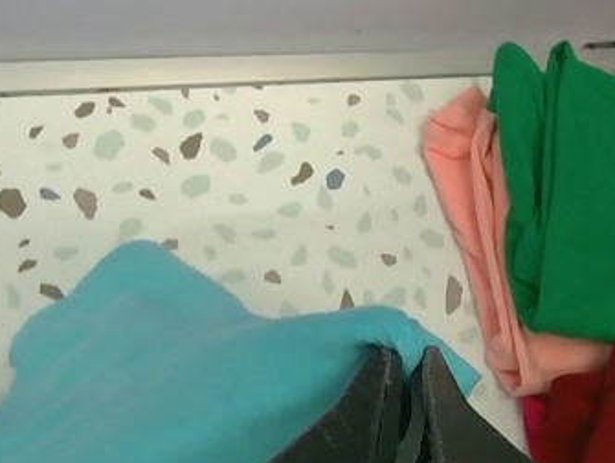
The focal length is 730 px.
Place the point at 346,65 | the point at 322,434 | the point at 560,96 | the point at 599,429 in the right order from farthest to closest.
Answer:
the point at 346,65 → the point at 560,96 → the point at 599,429 → the point at 322,434

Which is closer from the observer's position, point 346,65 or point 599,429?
point 599,429

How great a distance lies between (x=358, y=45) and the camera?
0.549 m

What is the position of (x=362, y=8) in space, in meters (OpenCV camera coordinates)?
(0.039, -0.154, 0.510)

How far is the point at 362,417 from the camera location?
100 millimetres

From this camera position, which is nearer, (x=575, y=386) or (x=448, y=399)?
(x=448, y=399)

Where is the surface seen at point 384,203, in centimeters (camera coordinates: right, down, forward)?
(5.4, -1.9, 49.9)

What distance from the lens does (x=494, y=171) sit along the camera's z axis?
487mm

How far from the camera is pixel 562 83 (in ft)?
1.550

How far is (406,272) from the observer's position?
19.07 inches

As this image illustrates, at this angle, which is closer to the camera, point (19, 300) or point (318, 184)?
point (19, 300)

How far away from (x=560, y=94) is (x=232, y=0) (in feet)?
0.731

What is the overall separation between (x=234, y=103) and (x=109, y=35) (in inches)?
3.50

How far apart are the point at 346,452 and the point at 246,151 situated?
1.366 ft

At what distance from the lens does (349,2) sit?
504 mm

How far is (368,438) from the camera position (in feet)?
0.304

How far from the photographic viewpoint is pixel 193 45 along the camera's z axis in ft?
1.705

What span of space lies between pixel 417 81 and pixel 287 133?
111 mm

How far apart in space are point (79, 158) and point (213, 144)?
82 millimetres

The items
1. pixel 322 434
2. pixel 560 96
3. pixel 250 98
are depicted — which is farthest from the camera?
pixel 250 98

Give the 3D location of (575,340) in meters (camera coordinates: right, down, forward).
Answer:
(0.173, 0.070, 0.446)

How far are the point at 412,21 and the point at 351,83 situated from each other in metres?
0.065

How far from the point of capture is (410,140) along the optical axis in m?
0.520
